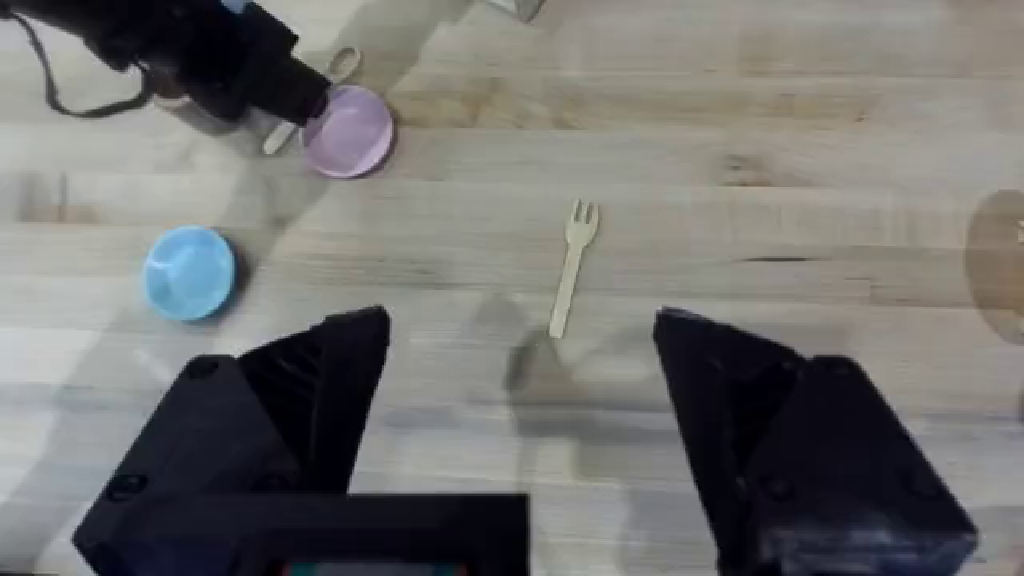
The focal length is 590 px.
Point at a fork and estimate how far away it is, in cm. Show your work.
Location: (570, 264)
Edge pixels: (547, 335), (589, 202)
Apparent size = sqrt((589 - 547)^2 + (335 - 202)^2) = 139 px
True size: about 11.1 cm
Distance = focal length * true size / apparent size = 590 * 11.1 / 139 = 47.1 cm
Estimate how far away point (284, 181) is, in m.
0.50
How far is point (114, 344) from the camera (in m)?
0.49
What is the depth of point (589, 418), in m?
0.45
